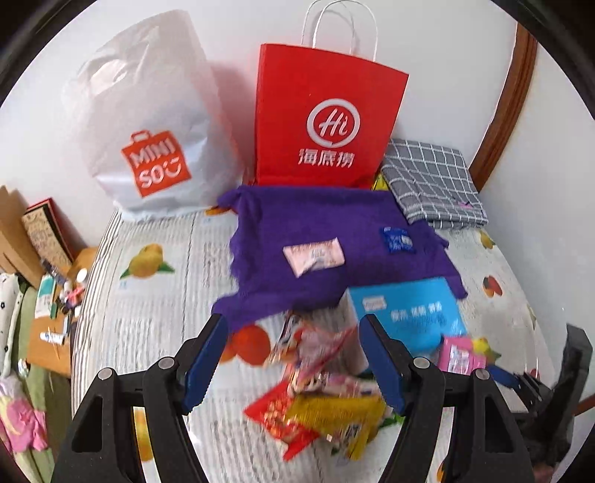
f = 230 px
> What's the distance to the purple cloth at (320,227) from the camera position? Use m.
Around 0.370 m.
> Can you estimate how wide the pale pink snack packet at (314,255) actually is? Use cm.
It measures about 4.1 cm.
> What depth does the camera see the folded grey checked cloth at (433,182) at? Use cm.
Close to 44.2 cm.
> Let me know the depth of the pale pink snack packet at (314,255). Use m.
About 0.304 m from the camera.
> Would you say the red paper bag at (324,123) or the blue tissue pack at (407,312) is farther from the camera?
Looks like the red paper bag.
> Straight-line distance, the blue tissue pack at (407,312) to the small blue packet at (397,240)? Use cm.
Close to 16.5 cm.
